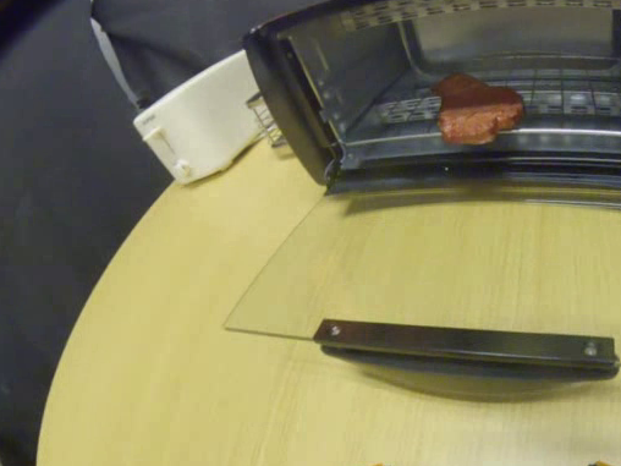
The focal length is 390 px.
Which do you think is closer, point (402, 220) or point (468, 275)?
point (468, 275)

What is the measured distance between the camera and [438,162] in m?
0.278

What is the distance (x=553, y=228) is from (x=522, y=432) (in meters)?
0.157

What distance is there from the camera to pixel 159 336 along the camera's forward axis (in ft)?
1.109

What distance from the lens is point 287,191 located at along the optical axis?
41.6 centimetres

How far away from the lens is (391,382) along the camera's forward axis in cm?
19.3

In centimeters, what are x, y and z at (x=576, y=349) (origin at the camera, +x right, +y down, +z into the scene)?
(10.0, 5.0, 11.9)

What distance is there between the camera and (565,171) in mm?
223

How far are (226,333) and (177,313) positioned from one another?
83 mm

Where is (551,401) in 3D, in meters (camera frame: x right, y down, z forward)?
(0.108, 0.090, 0.140)

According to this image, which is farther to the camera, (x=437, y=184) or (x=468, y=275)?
(x=437, y=184)

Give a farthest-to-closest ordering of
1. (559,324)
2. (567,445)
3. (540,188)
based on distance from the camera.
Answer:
(540,188), (559,324), (567,445)

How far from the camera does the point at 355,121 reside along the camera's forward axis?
0.338 metres

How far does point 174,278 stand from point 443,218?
279mm

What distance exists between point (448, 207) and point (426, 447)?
0.644ft

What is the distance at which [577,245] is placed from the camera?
0.203 metres

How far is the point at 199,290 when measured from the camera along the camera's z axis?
353 mm

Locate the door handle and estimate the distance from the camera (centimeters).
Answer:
[463,344], 14.8 centimeters
